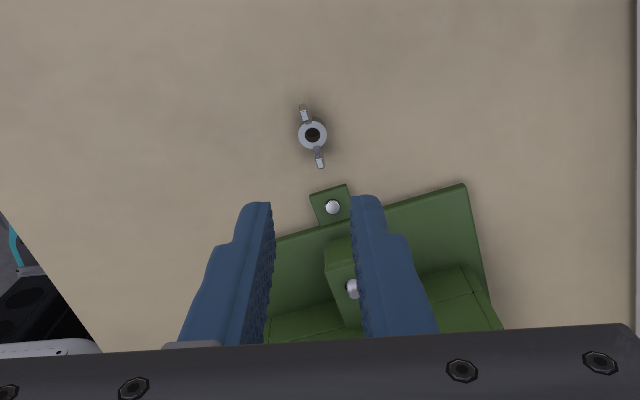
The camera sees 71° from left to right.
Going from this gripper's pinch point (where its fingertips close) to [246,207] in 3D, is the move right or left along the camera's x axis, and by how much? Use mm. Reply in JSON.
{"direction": "left", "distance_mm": 23}

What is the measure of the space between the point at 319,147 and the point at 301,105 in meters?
0.026

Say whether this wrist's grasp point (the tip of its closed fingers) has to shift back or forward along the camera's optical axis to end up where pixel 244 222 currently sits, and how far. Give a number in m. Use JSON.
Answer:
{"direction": "back", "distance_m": 0.019}

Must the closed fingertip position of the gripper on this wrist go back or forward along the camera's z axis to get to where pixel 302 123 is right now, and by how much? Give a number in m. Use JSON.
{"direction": "forward", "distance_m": 0.084}

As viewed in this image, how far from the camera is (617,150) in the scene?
264 mm

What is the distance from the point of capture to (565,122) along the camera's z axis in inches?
10.10

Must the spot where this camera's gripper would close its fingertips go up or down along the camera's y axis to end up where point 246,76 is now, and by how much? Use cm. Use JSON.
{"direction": "up", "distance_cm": 7.6}

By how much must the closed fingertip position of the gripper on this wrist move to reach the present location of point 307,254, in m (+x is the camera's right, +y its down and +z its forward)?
(-0.005, 0.026, 0.120)

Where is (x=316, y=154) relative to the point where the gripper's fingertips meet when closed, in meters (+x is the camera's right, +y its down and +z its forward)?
(0.001, -0.033, 0.082)

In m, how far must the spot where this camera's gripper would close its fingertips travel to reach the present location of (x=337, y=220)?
0.114

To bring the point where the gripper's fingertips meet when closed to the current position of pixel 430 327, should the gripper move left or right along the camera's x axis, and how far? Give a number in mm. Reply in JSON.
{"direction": "right", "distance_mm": 26}

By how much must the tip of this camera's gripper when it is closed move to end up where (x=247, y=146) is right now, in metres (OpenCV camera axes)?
(-0.039, -0.039, 0.097)

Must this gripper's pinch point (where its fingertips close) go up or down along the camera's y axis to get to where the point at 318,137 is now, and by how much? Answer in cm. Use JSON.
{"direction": "up", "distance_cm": 4.4}

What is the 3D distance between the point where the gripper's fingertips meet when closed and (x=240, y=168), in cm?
11.5

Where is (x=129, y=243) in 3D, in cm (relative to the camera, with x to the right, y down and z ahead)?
(-12.3, 2.8, 28.8)

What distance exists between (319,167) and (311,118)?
0.090 ft

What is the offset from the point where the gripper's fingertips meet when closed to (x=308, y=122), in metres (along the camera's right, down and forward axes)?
(-0.003, -0.050, 0.075)

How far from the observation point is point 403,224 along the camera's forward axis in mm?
275

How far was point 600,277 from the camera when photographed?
11.95 inches
